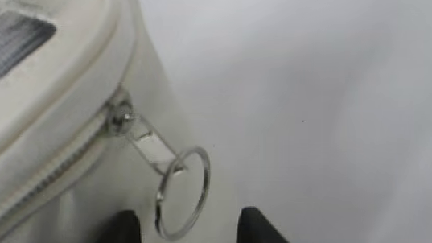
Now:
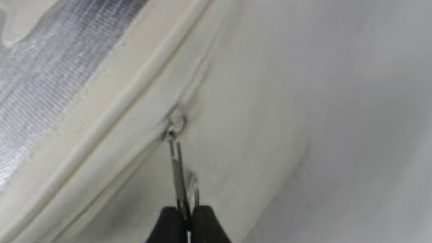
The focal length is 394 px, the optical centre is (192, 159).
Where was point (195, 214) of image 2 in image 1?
on the gripper
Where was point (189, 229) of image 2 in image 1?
on the gripper
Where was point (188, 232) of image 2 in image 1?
on the gripper
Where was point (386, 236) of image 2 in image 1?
out of view
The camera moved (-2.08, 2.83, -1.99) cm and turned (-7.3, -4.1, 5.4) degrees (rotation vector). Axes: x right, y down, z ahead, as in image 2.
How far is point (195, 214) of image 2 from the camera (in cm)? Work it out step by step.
Same point in image 1: it moves with the camera, so can't triangulate
Depth ≈ 11.2 cm
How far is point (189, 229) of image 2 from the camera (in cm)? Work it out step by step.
Same point in image 1: it moves with the camera, so can't triangulate
Depth ≈ 10.7 cm
